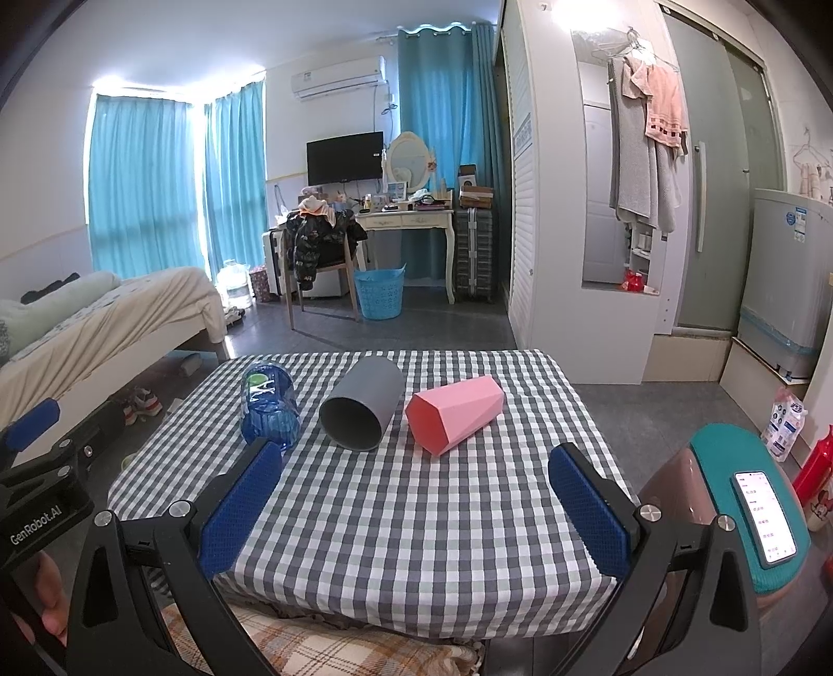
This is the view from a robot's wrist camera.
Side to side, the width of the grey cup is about 67 mm.
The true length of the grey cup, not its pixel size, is 112 mm.
